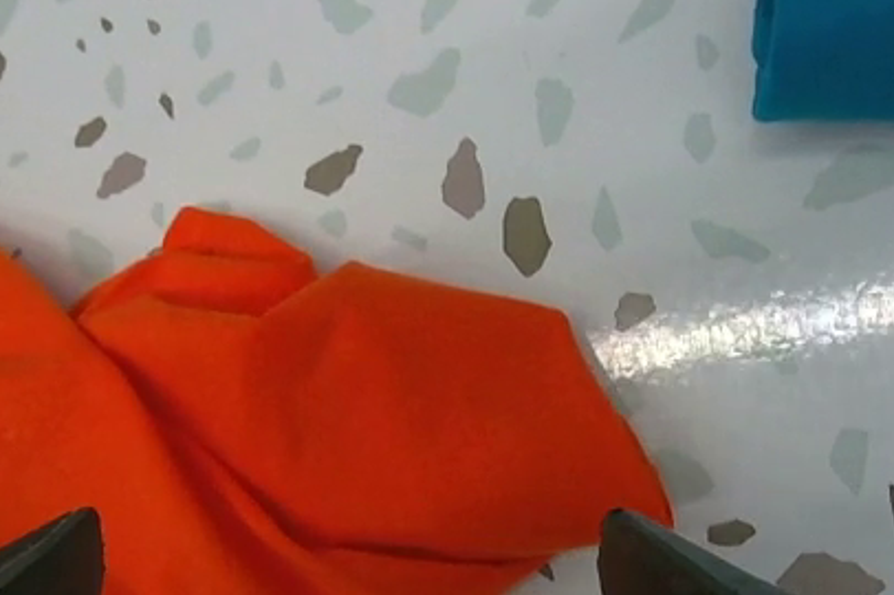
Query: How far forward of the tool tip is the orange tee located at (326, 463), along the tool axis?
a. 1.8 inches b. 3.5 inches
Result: a
